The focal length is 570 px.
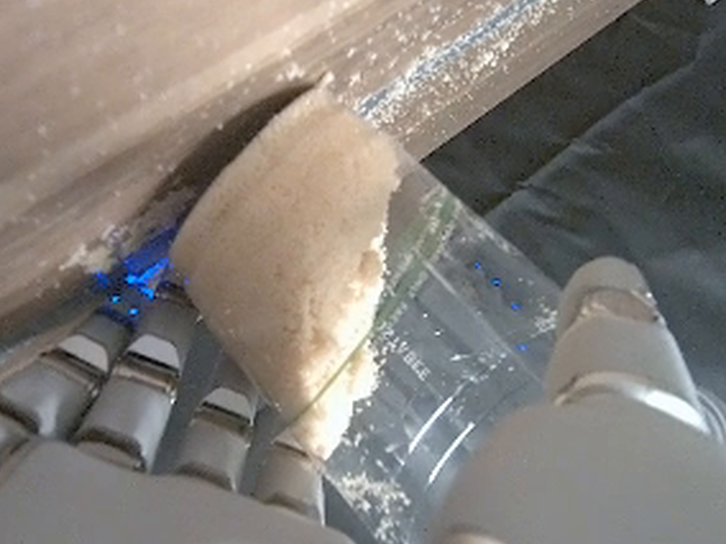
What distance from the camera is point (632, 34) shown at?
713 mm

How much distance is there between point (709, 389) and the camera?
0.625 meters

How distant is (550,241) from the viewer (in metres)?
0.604

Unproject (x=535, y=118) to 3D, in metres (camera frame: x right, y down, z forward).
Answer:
(0.168, -0.140, 0.638)

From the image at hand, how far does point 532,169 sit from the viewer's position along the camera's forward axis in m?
0.620

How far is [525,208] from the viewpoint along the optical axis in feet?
1.989

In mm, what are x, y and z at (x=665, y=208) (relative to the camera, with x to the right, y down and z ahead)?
(308, -56, 666)

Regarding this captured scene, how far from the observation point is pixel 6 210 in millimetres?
75

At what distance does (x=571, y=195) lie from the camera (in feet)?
2.062

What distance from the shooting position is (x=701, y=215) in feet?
2.230

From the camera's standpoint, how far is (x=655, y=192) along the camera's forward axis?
0.667m
